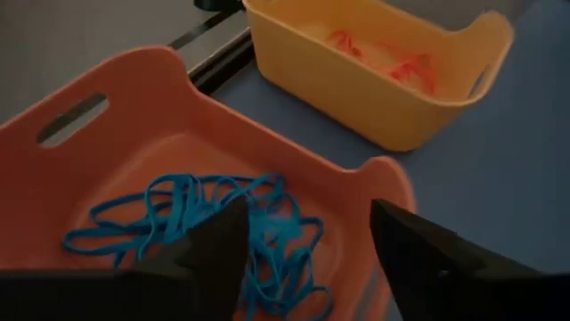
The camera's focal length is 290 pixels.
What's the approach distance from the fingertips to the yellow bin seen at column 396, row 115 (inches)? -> 4.7 inches
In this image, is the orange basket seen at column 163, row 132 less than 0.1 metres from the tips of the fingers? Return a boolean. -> false
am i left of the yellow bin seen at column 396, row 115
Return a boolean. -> true
